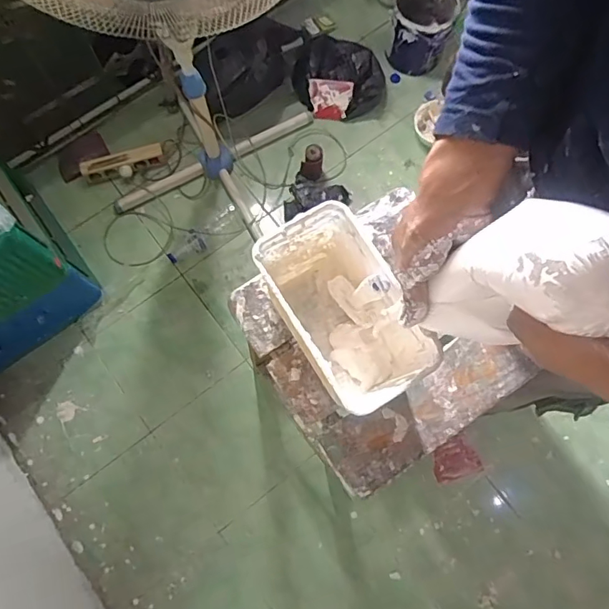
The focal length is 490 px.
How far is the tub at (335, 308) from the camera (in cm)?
53.6
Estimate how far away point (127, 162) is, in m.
1.35
